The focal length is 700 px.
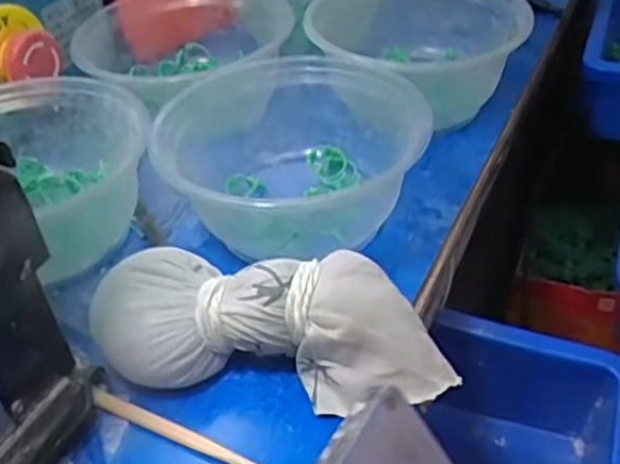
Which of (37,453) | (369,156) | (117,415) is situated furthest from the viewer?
(369,156)

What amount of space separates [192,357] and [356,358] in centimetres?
6.7

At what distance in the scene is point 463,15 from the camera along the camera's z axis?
48.1 centimetres

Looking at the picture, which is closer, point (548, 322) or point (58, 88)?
point (58, 88)

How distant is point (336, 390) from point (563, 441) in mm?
209

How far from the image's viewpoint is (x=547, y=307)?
61.1cm

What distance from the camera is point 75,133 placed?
40.7 centimetres

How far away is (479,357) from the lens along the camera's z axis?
0.406 metres

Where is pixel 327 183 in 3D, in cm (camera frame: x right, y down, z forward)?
(1.0, -2.7, 39.2)

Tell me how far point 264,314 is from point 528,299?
39.4cm

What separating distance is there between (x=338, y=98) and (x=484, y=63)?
0.085 metres

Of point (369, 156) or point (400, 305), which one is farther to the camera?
point (369, 156)

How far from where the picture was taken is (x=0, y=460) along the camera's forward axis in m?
0.263

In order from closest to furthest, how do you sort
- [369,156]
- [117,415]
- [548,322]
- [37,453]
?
[37,453], [117,415], [369,156], [548,322]

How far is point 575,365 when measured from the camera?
38.7cm

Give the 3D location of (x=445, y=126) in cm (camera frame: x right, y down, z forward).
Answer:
(8.8, -6.8, 45.5)

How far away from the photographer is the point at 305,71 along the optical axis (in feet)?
1.309

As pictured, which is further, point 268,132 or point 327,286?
point 268,132

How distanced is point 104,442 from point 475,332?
213 millimetres

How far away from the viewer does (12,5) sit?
16.27 inches

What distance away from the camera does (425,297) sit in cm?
34.2

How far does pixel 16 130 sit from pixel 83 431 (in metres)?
0.200

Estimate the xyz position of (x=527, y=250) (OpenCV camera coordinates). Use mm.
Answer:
(215, 18, 686)
